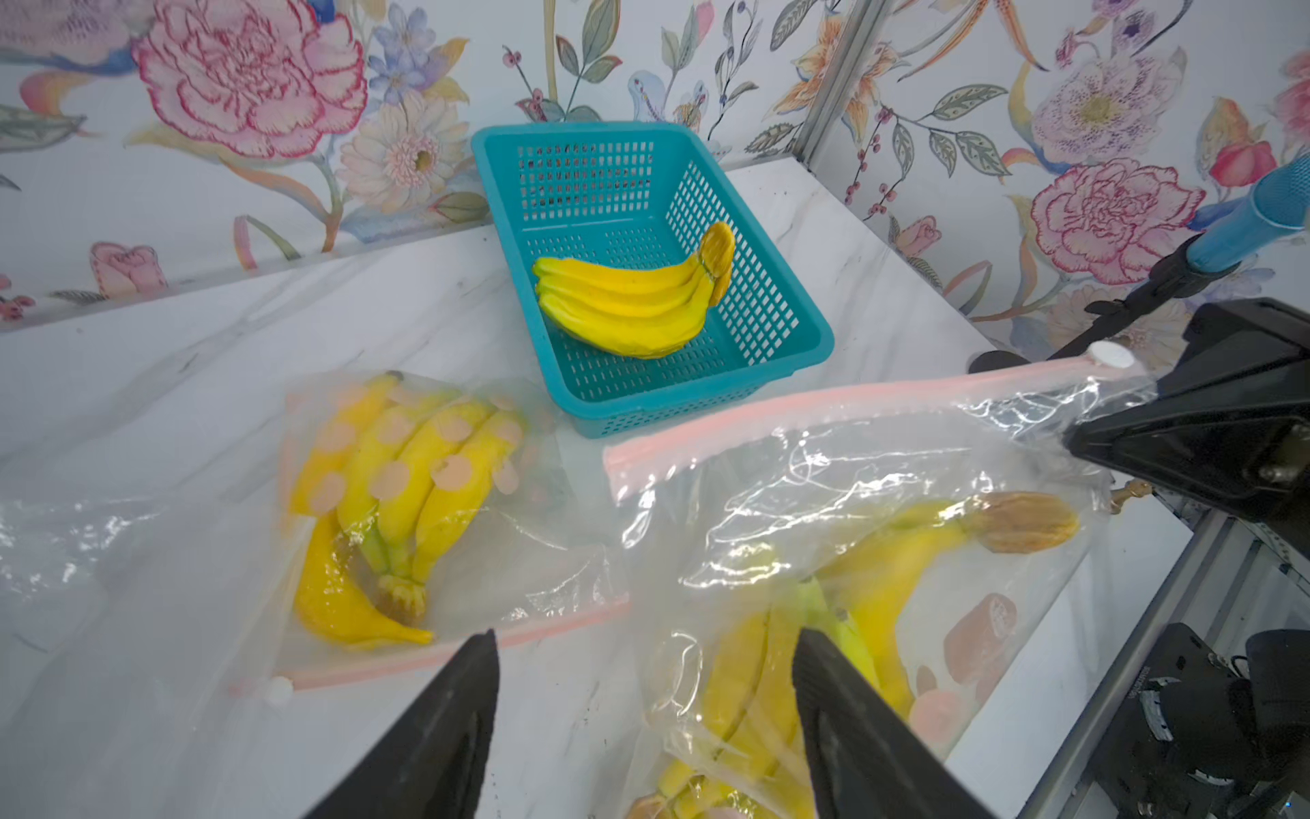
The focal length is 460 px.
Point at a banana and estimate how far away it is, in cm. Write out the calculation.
Pixel: (343, 430)
Opposite edges: (300, 514), (378, 375)
Apparent size = √((378 − 300)² + (514 − 375)²) = 159 px
True size ≈ 10.7 cm
Depth = focal length × true size ÷ apparent size = 460 × 10.7 ÷ 159 = 31.0 cm
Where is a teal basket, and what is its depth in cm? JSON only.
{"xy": [611, 194], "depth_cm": 57.8}
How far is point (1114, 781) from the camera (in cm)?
35.9
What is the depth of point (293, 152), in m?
0.417
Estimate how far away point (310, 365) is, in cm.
41.5
